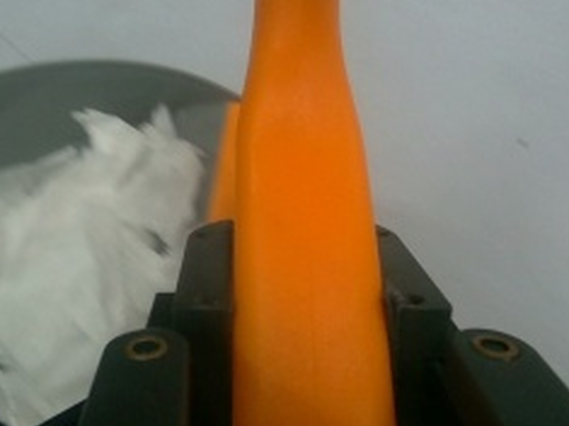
Comparing the spot at pixel 219,395 with the spot at pixel 405,68, the nearer to the camera is the spot at pixel 219,395.
Measured from the camera, the orange shaft @ 311,308 is 78 mm away.
The depth of the spot at pixel 240,393 is 73 mm.
